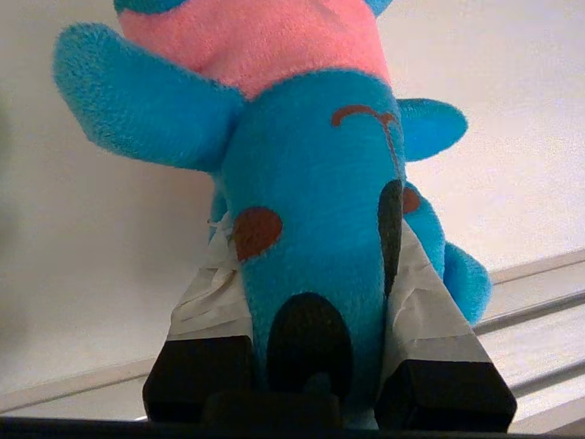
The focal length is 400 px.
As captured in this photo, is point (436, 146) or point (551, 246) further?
point (551, 246)

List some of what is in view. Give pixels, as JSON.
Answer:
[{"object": "blue plush toy", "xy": [308, 183]}]

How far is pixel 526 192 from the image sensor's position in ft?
1.004

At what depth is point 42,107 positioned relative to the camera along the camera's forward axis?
0.208 m

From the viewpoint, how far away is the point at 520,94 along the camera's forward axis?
0.320 meters

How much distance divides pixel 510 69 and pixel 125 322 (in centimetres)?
33.6

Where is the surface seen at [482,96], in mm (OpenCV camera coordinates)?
(144, -94, 308)

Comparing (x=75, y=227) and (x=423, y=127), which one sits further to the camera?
(x=75, y=227)

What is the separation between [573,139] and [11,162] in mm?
398

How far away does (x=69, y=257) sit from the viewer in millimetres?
201

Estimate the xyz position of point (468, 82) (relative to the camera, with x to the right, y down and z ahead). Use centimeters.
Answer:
(13.3, -10.4, 30.6)

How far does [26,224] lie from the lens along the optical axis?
0.643ft

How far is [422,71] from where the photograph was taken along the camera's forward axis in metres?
0.295

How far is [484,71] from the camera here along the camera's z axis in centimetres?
31.3

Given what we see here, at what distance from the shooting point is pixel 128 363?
0.683ft

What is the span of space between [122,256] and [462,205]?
228 mm

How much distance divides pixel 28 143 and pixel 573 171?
1.260ft

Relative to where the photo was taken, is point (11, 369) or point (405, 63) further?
point (405, 63)
